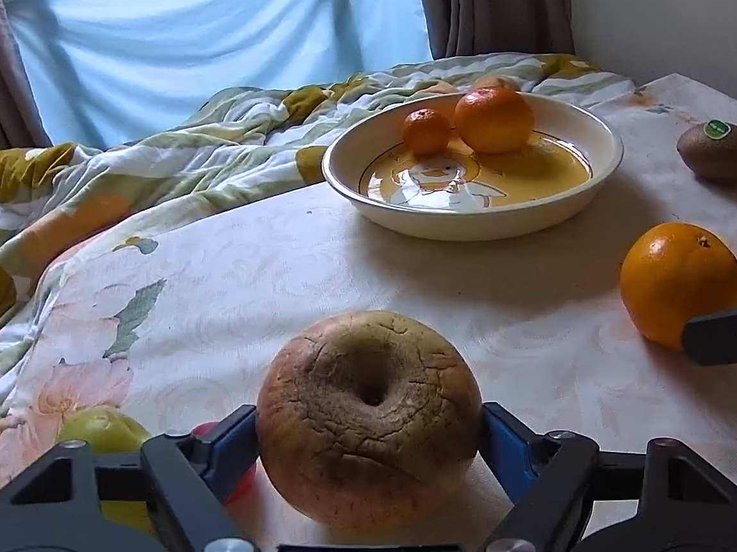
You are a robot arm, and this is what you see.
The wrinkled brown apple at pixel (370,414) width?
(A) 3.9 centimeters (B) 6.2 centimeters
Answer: (B) 6.2 centimeters
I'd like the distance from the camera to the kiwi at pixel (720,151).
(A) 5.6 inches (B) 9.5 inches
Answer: (B) 9.5 inches
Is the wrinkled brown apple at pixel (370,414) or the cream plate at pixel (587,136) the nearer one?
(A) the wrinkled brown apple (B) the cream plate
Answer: (A) the wrinkled brown apple
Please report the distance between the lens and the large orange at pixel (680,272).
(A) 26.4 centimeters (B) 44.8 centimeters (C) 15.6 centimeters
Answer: (C) 15.6 centimeters
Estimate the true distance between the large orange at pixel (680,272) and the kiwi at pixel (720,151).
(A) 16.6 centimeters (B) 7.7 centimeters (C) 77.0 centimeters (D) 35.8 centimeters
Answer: (A) 16.6 centimeters
